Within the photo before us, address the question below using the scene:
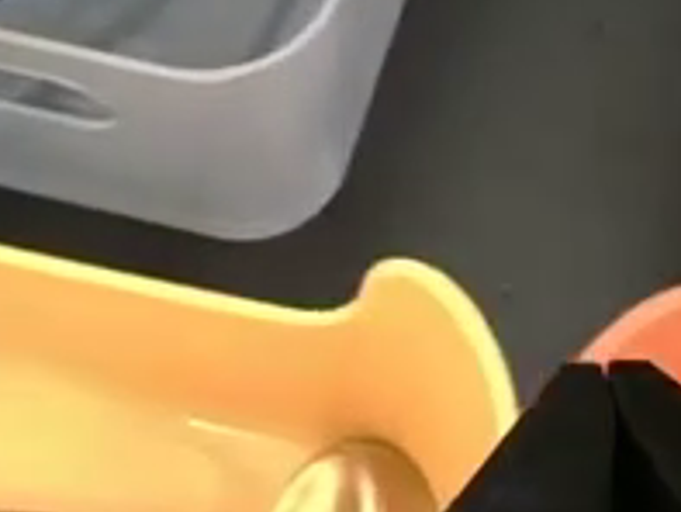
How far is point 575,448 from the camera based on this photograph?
83mm

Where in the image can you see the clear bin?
[226, 67]

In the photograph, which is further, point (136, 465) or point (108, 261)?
point (108, 261)

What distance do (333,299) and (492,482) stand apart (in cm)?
19.1

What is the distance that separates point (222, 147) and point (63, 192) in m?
0.065

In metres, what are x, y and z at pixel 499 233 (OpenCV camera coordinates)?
(0.040, -0.006, 0.272)

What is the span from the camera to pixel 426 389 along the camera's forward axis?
8.01 inches

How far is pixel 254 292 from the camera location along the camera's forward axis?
0.886ft

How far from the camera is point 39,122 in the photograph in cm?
23.9

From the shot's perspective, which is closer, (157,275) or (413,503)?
(413,503)

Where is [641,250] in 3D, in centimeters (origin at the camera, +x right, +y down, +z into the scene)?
(7.4, -0.1, 26.8)

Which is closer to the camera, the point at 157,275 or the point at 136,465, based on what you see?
the point at 136,465

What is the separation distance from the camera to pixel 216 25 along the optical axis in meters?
0.304

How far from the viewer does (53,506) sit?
9.78 inches

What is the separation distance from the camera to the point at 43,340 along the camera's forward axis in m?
0.242

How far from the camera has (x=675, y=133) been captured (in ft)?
0.923

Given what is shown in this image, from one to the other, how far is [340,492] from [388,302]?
0.182 feet

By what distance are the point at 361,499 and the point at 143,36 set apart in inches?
5.61
